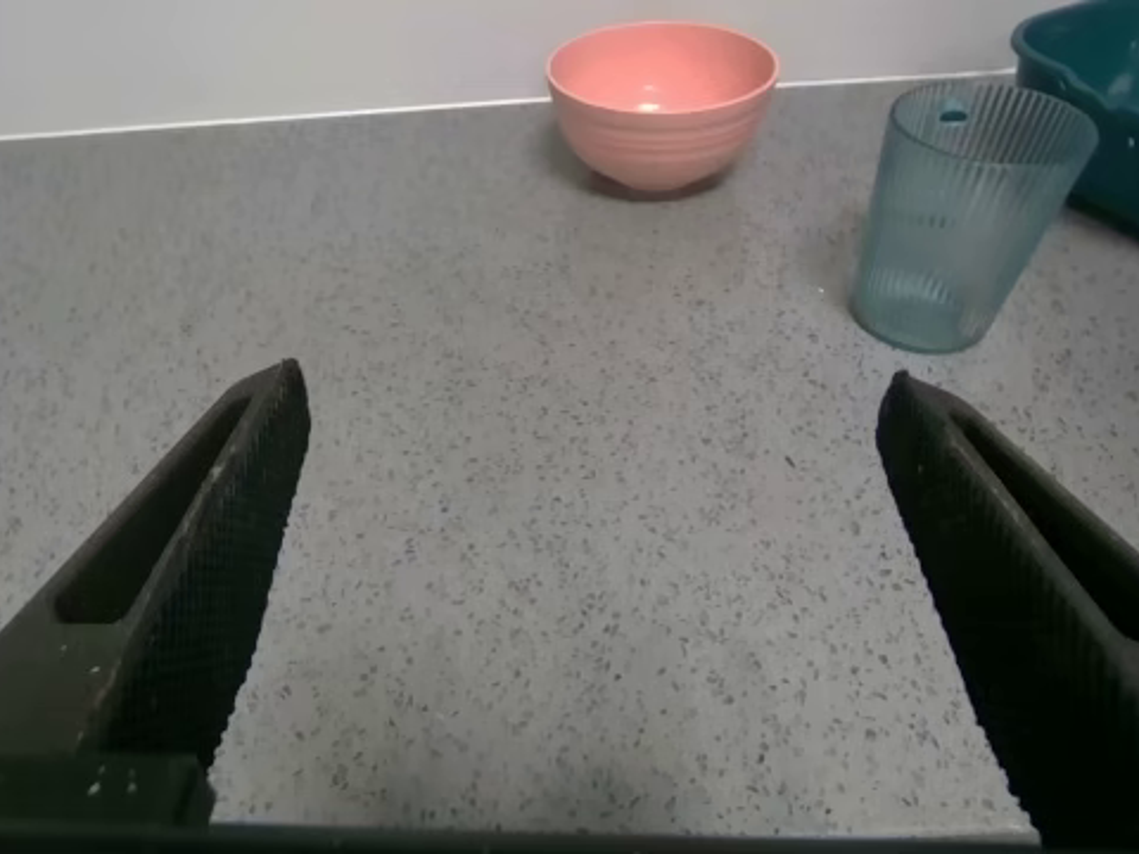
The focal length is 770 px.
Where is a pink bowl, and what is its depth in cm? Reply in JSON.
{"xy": [663, 84], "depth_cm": 54.7}
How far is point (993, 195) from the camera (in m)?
0.321
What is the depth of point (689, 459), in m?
0.354
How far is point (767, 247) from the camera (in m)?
0.468
